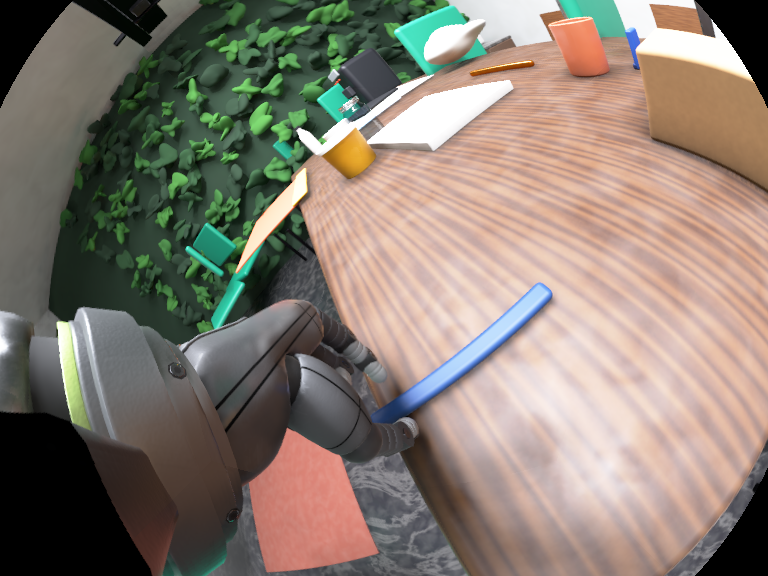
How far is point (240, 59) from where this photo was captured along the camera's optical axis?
141.1 centimetres

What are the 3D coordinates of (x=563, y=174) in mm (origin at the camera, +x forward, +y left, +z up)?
(166, -154, 97)

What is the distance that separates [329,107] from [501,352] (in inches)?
83.32

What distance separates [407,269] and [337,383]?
0.161 m

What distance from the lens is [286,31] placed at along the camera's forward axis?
1503 millimetres

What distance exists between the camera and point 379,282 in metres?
0.241

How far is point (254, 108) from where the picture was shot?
1.865 metres

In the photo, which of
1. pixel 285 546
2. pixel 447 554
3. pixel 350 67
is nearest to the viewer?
pixel 447 554

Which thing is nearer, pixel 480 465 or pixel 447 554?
pixel 480 465

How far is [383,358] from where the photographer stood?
0.186 metres

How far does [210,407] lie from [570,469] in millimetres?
139

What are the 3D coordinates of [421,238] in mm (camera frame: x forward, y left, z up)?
(238, -36, 47)

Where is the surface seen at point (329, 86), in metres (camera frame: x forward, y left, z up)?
(2.016, 0.561, 2.072)

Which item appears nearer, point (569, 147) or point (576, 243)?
point (576, 243)

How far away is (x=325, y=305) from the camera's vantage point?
1.740 metres

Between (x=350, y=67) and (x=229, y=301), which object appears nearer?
(x=350, y=67)

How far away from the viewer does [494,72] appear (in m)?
0.434

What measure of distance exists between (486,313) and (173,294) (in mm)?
3491

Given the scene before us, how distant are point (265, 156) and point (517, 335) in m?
2.771

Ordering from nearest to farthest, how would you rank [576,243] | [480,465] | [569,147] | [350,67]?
[480,465], [576,243], [569,147], [350,67]

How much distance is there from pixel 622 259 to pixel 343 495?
1.192 m

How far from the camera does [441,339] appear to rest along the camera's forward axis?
0.164 metres

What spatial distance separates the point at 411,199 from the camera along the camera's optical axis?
293mm
